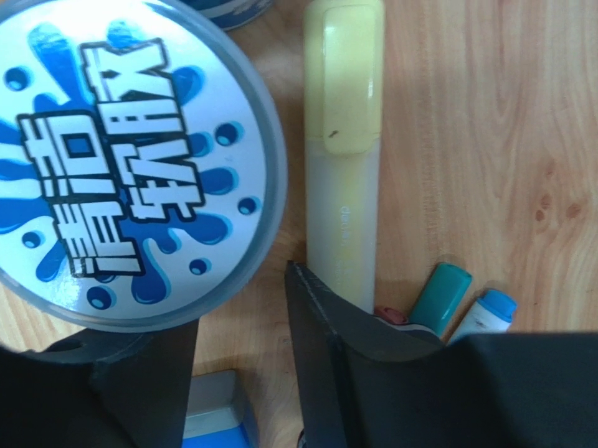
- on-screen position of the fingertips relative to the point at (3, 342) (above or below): Above.
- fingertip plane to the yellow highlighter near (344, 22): 0.031 metres.
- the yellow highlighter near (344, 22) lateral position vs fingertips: 0.027 metres right.
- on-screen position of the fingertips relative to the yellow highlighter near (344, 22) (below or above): Below.
